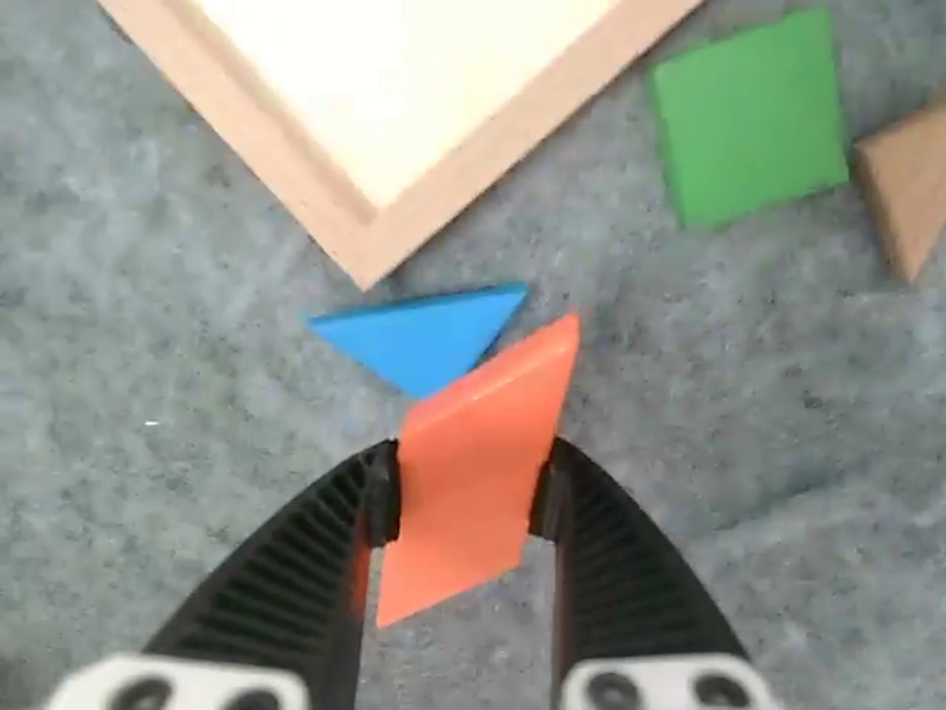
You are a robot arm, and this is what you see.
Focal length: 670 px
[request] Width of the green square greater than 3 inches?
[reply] no
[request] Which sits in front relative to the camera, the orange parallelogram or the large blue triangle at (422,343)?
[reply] the orange parallelogram
